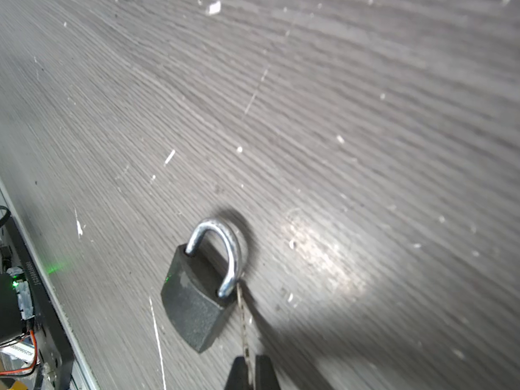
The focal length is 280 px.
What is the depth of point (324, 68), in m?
0.078
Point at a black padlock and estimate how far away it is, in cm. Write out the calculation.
Position in the image: (198, 293)
Edges: (183, 338), (224, 222)
Span in the image = sqrt((224 - 183)^2 + (338 - 222)^2) = 123 px
Actual span: about 4.8 cm
Depth = focal length * actual span / span in the image = 280 * 4.8 / 123 = 10.9 cm
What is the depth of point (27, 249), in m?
0.307
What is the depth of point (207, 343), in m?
0.113
